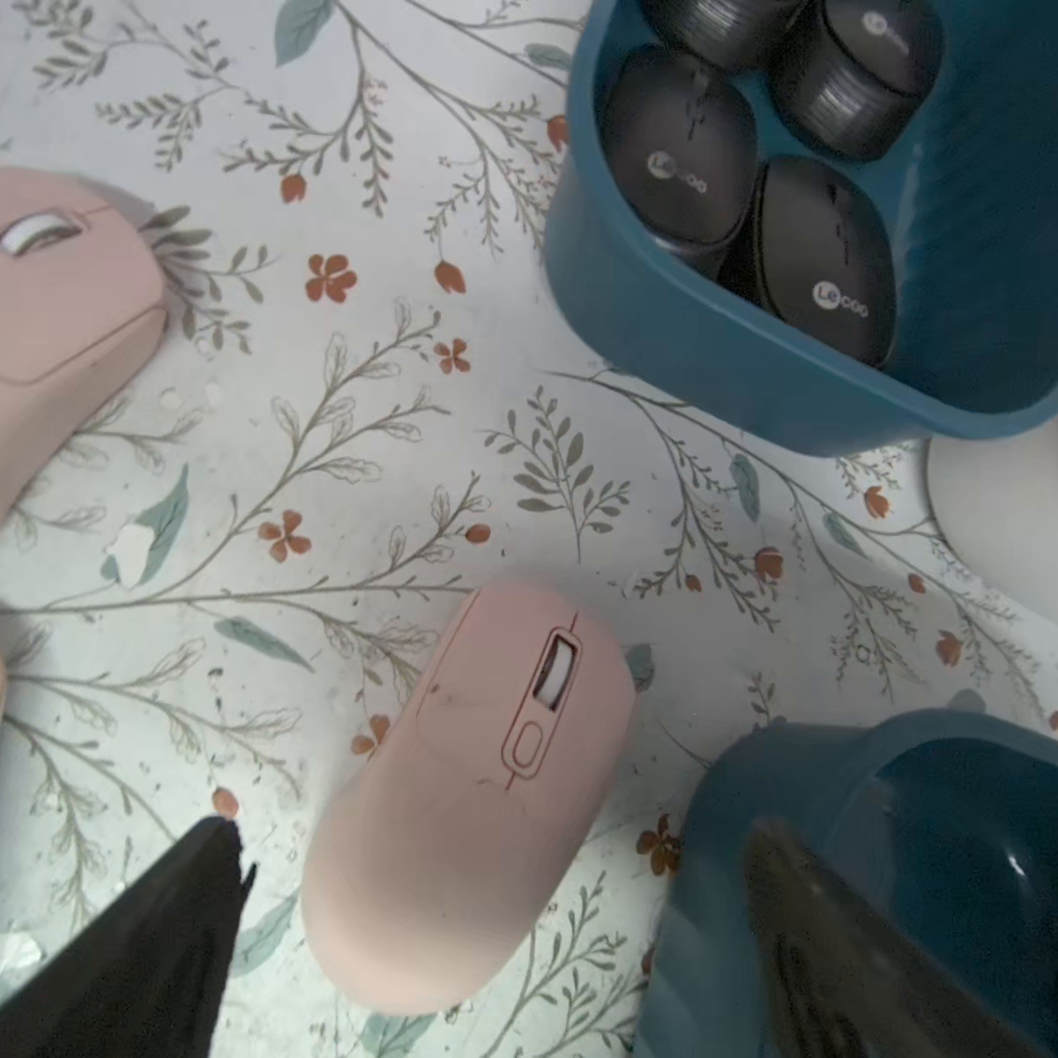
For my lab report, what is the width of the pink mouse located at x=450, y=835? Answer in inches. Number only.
2.2

